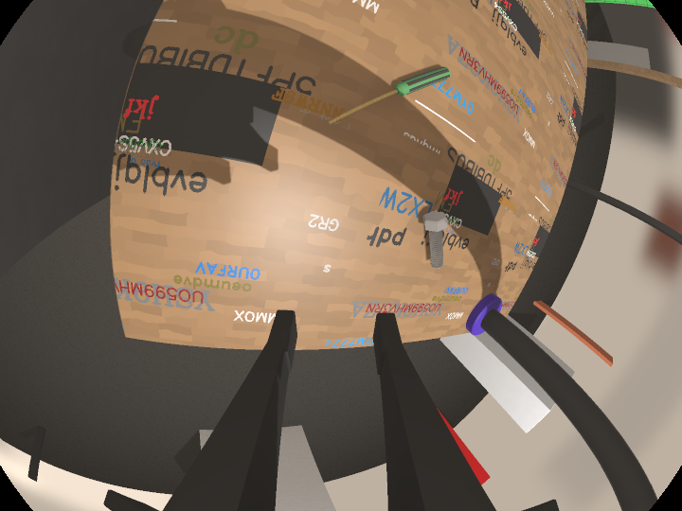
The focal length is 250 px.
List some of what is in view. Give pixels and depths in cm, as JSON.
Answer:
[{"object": "screwdriver", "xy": [406, 87], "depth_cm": 17.6}, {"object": "bolt", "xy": [435, 228], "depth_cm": 24.7}]

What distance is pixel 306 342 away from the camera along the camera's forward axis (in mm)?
282

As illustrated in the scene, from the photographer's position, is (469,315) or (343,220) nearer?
(343,220)

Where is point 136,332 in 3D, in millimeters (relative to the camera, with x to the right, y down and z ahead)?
(-215, 81, 192)

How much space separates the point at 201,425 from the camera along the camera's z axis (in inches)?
47.23

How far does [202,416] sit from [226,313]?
1.539m

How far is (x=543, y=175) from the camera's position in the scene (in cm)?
33.3

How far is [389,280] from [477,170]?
6.97 inches

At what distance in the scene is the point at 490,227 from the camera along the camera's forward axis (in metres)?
0.322

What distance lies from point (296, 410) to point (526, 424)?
1.470m

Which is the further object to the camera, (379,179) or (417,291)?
(417,291)

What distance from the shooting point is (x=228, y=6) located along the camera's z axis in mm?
106

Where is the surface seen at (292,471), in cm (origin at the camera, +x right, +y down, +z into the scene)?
(-32.0, 141.9, 117.7)

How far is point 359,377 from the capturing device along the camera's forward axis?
149.4 centimetres

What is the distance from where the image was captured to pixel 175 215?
0.168 metres

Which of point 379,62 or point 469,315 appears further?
point 469,315

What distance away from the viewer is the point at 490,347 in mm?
1324

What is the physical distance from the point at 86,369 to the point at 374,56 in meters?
1.692
